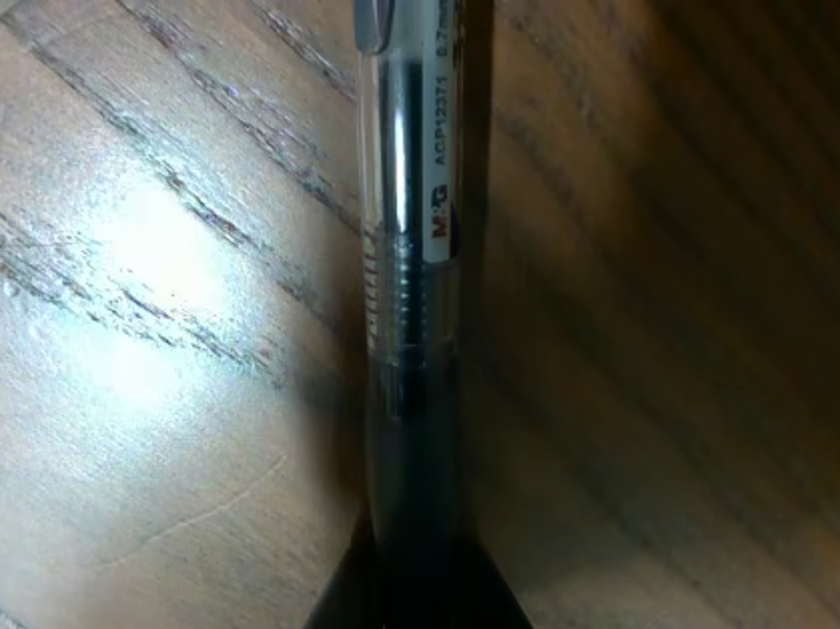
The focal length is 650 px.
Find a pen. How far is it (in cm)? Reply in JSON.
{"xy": [417, 349], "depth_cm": 7.8}
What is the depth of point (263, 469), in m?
0.090
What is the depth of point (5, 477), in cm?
9.1
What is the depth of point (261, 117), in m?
0.071
